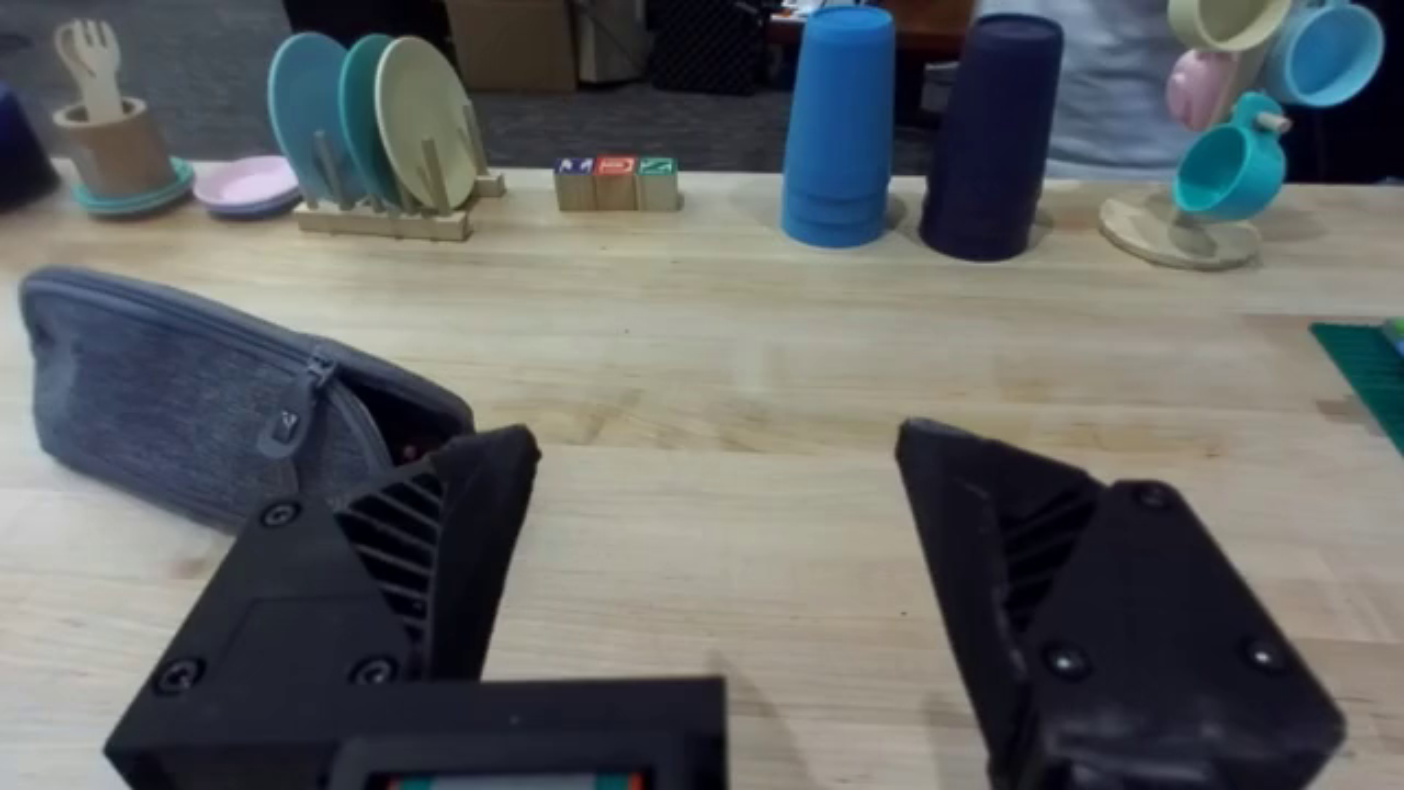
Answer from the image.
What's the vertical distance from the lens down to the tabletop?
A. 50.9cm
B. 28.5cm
B
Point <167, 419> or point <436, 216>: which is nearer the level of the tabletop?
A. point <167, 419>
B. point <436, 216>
B
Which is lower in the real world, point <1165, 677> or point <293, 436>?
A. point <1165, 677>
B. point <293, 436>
B
